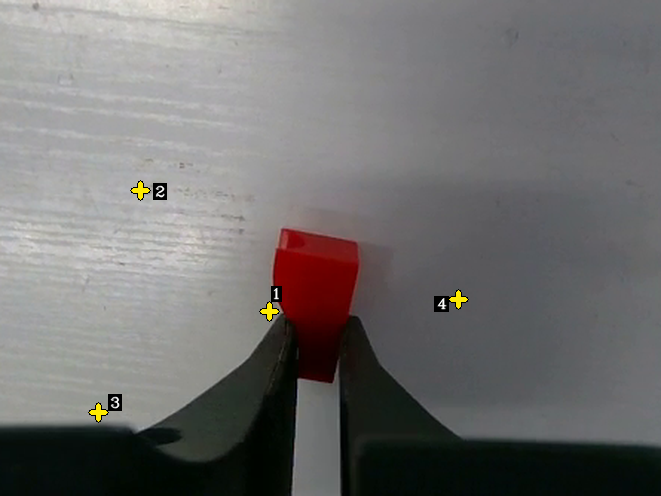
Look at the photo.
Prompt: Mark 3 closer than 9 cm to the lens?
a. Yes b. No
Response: b. No

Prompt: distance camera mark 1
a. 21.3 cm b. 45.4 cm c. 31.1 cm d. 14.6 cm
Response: d. 14.6 cm

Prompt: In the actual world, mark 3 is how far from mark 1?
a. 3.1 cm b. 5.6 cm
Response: b. 5.6 cm

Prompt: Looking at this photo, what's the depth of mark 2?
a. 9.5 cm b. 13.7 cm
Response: b. 13.7 cm

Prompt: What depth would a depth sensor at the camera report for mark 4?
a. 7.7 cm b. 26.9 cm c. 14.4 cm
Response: c. 14.4 cm

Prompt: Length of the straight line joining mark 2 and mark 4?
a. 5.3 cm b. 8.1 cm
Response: b. 8.1 cm

